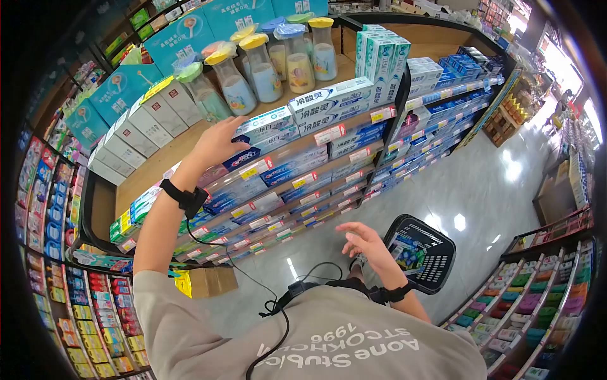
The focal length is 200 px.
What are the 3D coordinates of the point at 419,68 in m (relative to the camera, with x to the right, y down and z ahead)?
(0.337, -0.389, 0.446)

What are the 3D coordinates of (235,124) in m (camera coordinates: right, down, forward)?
(-0.169, -0.156, 0.394)

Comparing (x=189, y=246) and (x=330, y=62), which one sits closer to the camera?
(x=330, y=62)

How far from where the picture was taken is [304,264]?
149.4 cm

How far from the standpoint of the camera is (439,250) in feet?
3.65

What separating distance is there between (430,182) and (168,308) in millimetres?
2030

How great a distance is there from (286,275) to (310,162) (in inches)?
51.07

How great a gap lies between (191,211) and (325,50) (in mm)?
593

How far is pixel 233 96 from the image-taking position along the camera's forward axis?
0.48 m

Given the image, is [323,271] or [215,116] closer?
[215,116]

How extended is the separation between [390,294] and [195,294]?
1.23 metres

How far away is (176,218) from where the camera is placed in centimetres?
30.2

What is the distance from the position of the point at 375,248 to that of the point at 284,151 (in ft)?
1.17

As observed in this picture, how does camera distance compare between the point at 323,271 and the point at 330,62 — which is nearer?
the point at 330,62

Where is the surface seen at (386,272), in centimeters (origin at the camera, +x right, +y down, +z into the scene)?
(17.6, 18.3, 40.3)

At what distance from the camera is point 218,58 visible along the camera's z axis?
1.147 feet

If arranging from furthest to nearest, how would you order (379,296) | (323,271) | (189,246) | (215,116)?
1. (323,271)
2. (189,246)
3. (215,116)
4. (379,296)

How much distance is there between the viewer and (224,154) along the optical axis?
0.37m

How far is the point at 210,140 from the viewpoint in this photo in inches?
13.55

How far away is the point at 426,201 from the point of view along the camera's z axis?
5.279 feet

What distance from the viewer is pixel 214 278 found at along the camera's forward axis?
1.20 metres

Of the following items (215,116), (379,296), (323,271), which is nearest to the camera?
(379,296)

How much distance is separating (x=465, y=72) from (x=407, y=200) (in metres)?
1.26
